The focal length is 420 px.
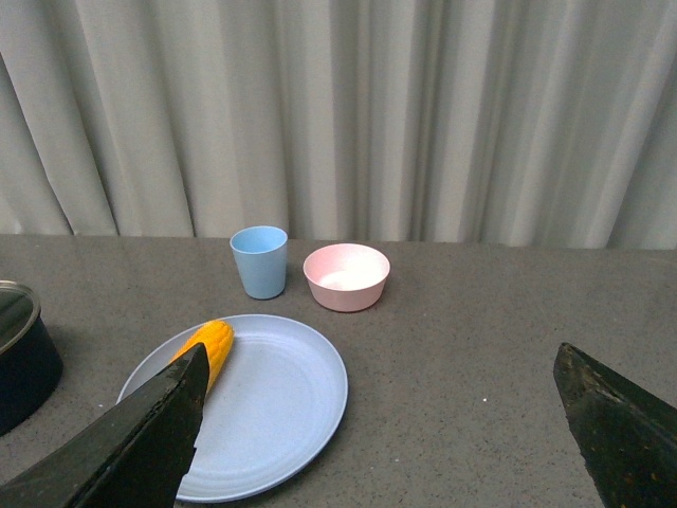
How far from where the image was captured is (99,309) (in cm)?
58.0

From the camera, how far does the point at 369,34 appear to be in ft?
1.984

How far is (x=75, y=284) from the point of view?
2.088 ft

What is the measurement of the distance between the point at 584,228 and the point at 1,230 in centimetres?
105.3

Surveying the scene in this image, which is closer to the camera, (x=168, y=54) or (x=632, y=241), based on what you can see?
(x=168, y=54)

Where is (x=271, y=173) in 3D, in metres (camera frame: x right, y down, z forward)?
(-0.111, -0.141, 0.689)

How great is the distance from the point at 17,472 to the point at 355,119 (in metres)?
0.593

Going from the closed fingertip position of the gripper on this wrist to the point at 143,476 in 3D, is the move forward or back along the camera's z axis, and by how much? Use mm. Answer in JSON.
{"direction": "back", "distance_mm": 28}

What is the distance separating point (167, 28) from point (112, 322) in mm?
420

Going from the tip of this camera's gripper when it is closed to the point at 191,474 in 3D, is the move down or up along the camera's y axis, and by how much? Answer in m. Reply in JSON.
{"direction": "down", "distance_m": 0.164}

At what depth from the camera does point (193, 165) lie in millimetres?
699

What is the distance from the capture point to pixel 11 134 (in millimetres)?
673

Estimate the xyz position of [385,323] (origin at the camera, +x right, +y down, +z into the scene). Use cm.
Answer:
(6.0, 8.2, 54.1)

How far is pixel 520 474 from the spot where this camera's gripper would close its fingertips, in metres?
0.342

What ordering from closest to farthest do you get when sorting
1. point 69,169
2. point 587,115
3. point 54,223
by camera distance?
1. point 587,115
2. point 69,169
3. point 54,223

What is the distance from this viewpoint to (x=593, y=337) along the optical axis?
513mm

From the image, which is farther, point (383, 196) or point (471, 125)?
point (383, 196)

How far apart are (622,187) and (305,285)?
20.42 inches

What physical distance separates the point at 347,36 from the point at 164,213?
420mm

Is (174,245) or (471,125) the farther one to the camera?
(174,245)

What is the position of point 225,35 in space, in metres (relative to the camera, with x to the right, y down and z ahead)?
(-0.155, -0.308, 0.575)

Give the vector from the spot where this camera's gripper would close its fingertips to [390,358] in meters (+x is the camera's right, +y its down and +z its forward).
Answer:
(0.052, 0.092, 0.385)

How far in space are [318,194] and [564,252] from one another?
1.374 ft

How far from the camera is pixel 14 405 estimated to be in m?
0.407

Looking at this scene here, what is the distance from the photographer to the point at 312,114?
64.3 cm

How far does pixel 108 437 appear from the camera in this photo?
6.8 centimetres

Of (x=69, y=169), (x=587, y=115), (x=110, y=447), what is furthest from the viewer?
(x=69, y=169)
